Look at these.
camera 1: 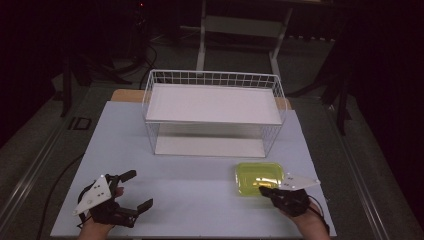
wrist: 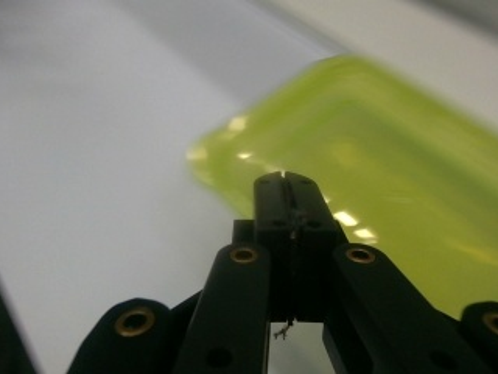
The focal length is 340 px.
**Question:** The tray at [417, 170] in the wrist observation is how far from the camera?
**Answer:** ~19.3 centimeters

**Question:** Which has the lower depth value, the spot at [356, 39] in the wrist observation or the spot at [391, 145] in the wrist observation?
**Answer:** the spot at [391, 145] in the wrist observation

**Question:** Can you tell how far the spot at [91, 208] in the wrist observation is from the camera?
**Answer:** ~19.1 centimeters

